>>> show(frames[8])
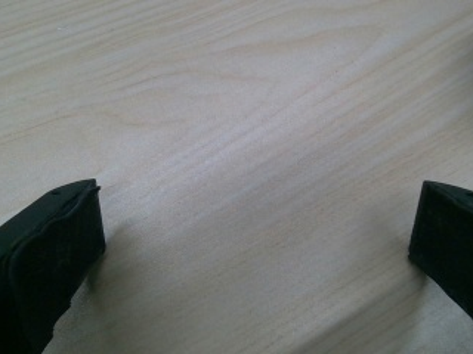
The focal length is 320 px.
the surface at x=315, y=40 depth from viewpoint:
13.6 centimeters
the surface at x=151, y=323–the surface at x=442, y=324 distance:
7.9 centimeters
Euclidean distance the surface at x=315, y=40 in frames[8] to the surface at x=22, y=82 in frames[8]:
12.1 centimeters
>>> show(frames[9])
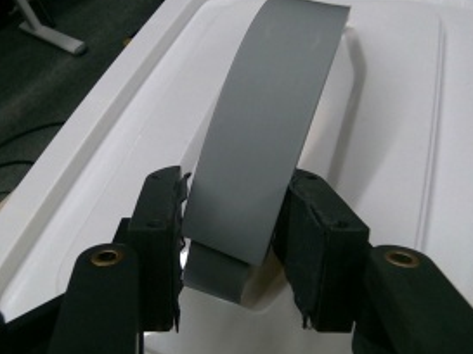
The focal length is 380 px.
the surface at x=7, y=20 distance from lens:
188.6 centimeters
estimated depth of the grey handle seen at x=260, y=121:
10.4 centimeters
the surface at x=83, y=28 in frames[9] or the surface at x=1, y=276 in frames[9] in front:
The surface at x=1, y=276 in frames[9]
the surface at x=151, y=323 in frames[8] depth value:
8.6 centimeters
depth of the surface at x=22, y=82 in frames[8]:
12.3 centimeters
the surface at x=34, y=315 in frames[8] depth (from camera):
5.9 centimeters
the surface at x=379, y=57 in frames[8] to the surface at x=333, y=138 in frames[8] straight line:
4.7 centimeters
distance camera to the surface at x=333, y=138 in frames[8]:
11.4 centimeters
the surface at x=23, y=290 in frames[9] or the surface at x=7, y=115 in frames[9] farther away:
The surface at x=7, y=115 in frames[9]
